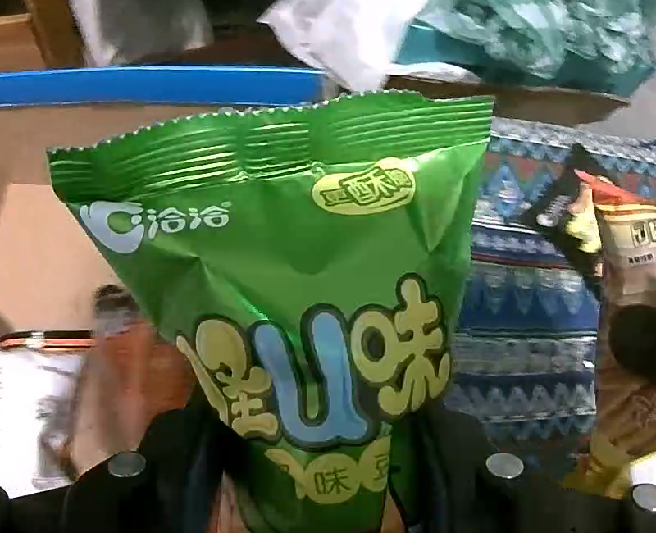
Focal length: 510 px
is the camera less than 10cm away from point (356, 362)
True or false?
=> true
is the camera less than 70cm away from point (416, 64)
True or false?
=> true
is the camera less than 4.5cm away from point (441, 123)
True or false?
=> false
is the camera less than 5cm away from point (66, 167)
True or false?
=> false
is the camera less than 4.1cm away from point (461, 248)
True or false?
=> false
